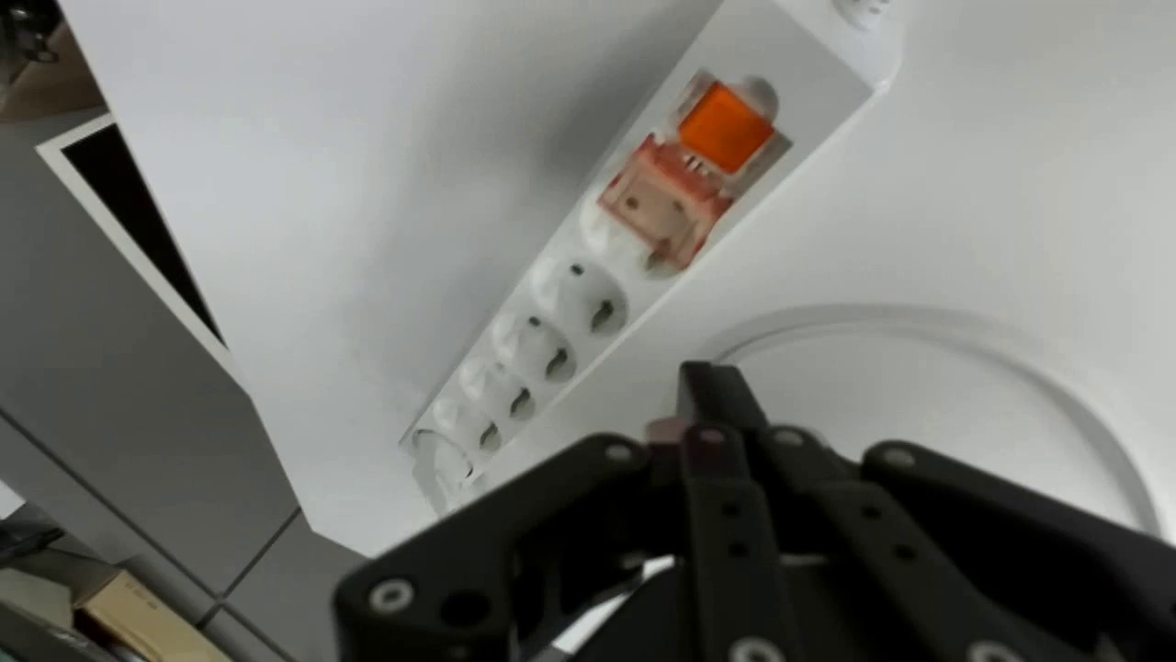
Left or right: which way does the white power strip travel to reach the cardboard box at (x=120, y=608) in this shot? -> left
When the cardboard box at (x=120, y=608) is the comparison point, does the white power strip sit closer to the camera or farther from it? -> closer
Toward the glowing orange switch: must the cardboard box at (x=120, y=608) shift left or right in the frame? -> right
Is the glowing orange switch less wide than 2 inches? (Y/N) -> Y
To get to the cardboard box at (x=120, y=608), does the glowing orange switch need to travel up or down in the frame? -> down
